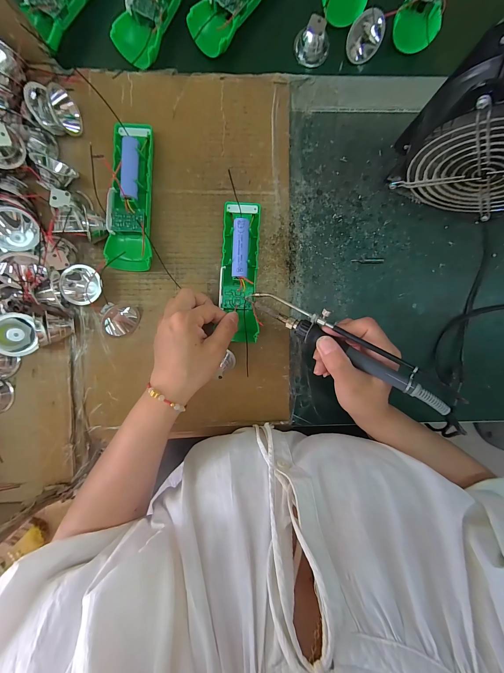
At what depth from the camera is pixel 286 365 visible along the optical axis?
13.21 inches

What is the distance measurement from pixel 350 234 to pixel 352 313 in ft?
0.320

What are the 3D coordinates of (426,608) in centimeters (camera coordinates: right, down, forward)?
(10.3, 15.9, 15.6)

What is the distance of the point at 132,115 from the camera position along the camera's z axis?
30.2 centimetres

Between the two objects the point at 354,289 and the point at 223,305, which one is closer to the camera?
the point at 223,305

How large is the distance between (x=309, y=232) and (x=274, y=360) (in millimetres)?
166

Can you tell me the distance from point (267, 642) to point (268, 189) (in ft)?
1.263

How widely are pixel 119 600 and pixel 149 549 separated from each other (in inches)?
1.06

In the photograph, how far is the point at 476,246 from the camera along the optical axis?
326mm

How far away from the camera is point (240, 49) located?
341 mm

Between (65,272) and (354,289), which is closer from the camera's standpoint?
(65,272)

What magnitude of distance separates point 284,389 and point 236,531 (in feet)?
0.556

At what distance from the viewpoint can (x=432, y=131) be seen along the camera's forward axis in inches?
9.25

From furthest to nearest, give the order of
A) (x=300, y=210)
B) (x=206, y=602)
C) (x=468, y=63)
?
(x=300, y=210)
(x=468, y=63)
(x=206, y=602)

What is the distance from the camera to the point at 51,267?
27.9 cm

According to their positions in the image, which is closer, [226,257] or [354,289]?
[226,257]

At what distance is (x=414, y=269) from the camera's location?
331 millimetres

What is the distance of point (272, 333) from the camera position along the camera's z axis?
33.2 centimetres

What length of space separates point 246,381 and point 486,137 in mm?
315

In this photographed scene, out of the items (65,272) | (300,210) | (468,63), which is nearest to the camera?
(468,63)

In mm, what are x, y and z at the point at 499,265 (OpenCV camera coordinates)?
(301, -86, 323)

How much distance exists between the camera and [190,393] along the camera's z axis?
25.0cm

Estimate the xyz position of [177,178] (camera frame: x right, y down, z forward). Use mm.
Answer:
(-87, -186, 312)
